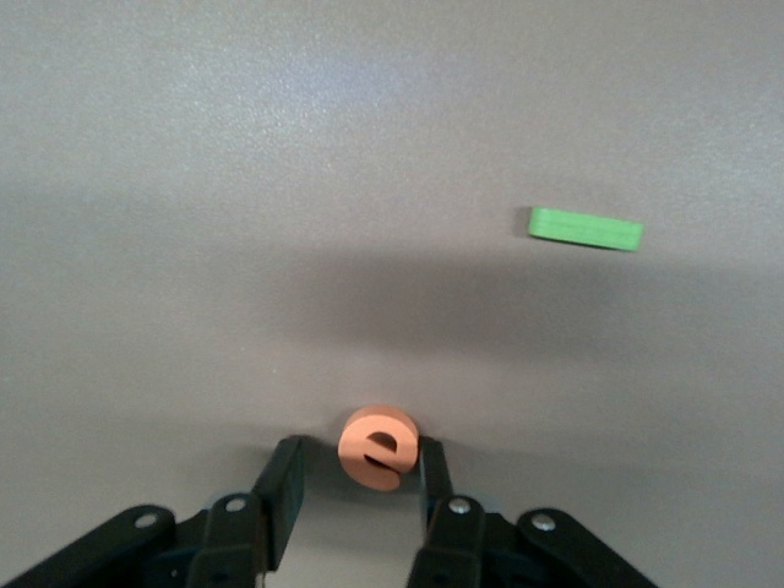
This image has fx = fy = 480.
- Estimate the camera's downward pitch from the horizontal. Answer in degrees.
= 79
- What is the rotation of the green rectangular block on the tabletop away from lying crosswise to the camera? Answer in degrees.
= 8
